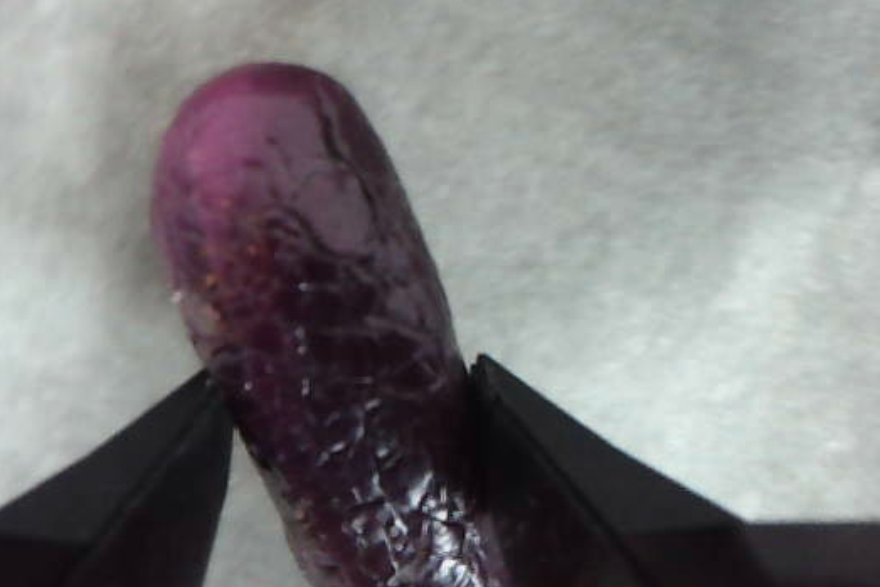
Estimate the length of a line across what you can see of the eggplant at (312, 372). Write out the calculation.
True size ≈ 3.6 cm
Edges: (230, 407), (449, 316)
Size in the image = sqrt((449 - 230)^2 + (407 - 316)^2) = 237 px
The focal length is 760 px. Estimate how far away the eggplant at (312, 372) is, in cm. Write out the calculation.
Distance from the camera = focal length * true size / size in the image = 760 * 3.6 / 237 = 11.5 cm
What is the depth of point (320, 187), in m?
0.106
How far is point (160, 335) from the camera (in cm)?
15.4
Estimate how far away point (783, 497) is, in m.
0.170
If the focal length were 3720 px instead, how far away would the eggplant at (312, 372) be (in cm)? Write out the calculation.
Distance from the camera = focal length * true size / size in the image = 3720 * 3.6 / 237 = 56.5 cm
